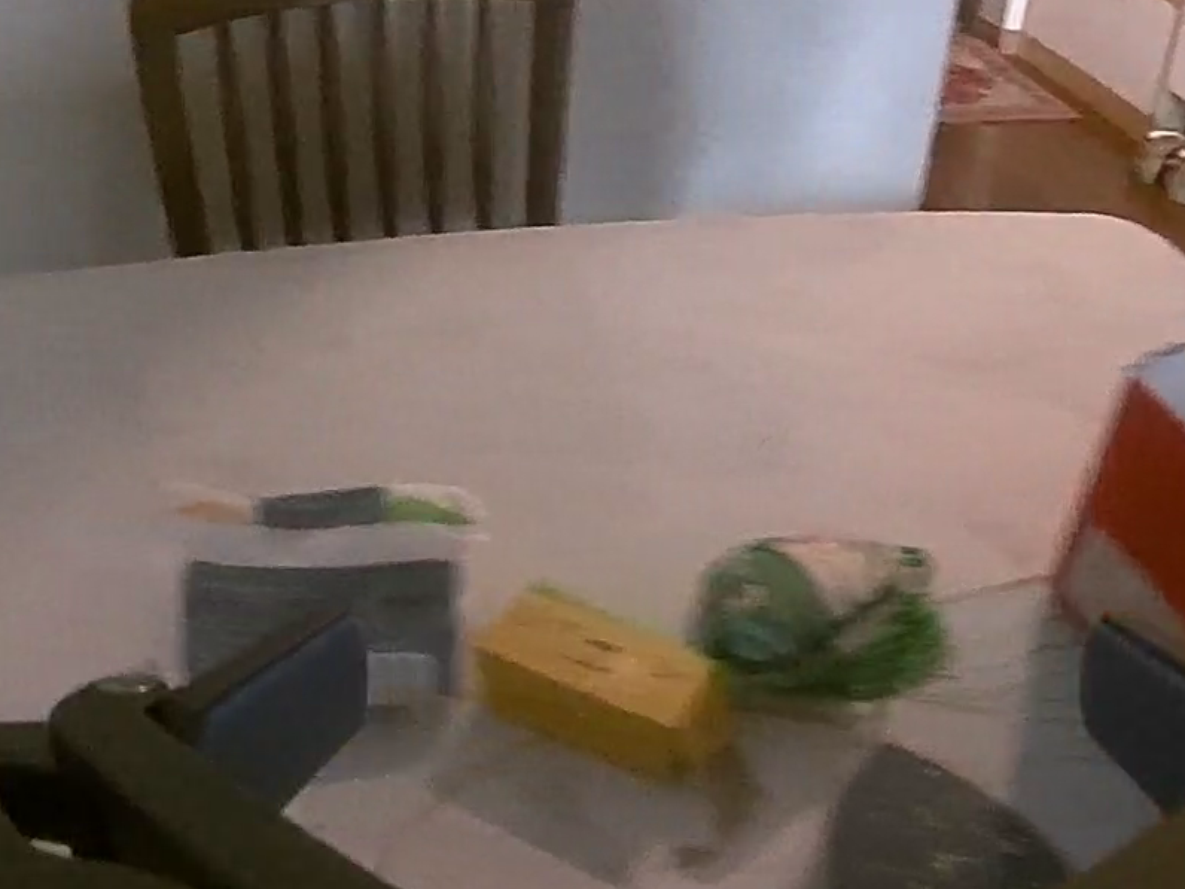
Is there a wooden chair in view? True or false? true
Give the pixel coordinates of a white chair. This photo doesn't show any white chair.
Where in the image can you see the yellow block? (603, 675)
